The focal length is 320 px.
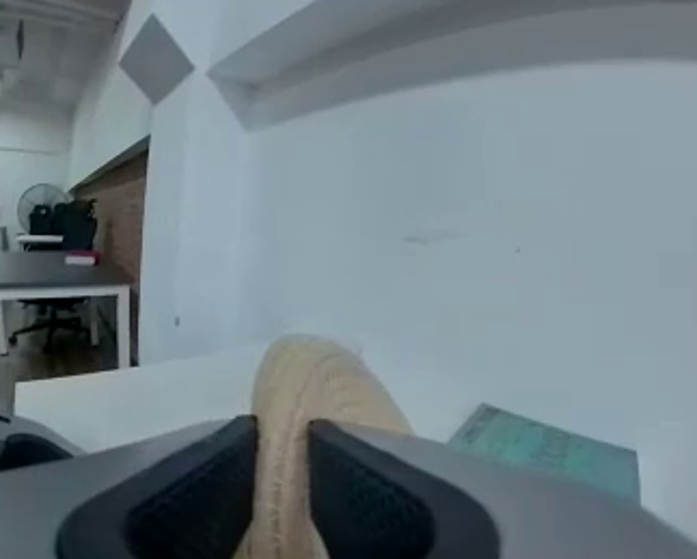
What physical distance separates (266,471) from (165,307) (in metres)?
0.971

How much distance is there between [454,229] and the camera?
0.554 m

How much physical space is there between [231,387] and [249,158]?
26.82 inches

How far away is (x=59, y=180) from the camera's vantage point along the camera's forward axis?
4105mm

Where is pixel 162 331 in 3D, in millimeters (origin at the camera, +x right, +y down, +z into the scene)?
(-594, 178, 934)

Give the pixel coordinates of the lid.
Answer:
(292, 549)

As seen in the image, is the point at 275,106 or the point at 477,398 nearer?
the point at 477,398

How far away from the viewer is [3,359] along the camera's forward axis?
150.6 centimetres

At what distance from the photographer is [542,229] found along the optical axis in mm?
467

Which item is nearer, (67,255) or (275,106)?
(275,106)

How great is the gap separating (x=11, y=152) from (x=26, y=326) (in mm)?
4117

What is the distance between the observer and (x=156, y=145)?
38.17 inches

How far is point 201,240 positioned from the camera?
2.853 feet

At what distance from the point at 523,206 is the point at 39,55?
220.56 inches

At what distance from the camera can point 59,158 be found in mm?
4020

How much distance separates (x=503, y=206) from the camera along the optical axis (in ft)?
1.639

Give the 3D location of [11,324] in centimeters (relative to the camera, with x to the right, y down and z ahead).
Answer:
(-303.0, 48.6, 199.2)

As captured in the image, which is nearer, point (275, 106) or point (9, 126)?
point (275, 106)
